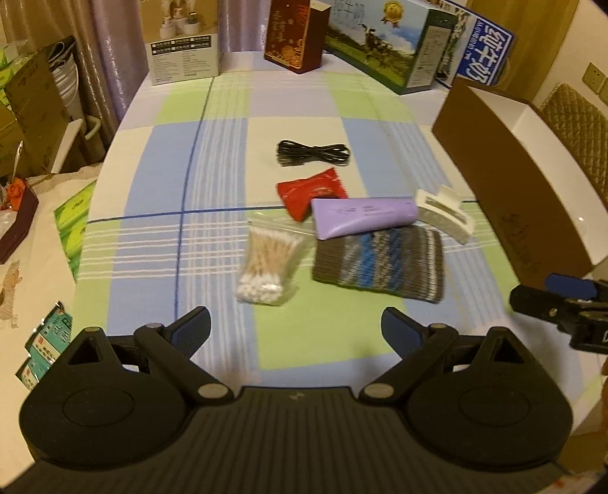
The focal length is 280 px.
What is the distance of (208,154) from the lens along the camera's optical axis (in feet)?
1.12

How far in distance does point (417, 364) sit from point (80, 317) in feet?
0.96

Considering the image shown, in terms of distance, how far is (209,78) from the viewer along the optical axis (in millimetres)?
445

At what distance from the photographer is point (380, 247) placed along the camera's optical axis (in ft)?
0.91

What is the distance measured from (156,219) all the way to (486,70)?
2.297 ft

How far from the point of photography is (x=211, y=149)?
13.63 inches

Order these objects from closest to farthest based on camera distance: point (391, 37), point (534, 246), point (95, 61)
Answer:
1. point (534, 246)
2. point (391, 37)
3. point (95, 61)

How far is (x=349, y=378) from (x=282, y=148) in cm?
26.1

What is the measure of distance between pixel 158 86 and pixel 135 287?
0.39 metres

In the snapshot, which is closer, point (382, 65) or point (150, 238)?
point (150, 238)

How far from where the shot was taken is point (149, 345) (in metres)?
0.08

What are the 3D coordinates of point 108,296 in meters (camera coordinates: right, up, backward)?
(-0.186, -0.055, -0.232)

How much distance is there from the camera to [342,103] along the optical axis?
0.44 m

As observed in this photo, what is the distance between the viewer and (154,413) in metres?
0.05

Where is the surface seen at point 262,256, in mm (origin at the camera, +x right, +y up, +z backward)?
(-31, -14, -257)

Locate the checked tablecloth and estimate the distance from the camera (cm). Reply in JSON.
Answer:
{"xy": [213, 160], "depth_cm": 33.7}

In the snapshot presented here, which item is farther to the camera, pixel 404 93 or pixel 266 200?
pixel 404 93

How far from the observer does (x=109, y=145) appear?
129.3 centimetres
